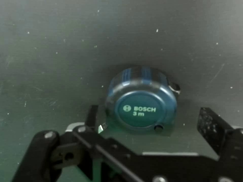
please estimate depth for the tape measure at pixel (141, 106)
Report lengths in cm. 14.9
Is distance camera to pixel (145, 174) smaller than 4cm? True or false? false
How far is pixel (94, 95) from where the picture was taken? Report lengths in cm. 19.1
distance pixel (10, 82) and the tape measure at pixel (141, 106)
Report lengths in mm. 141
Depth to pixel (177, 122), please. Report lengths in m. 0.199
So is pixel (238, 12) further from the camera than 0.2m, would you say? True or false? false
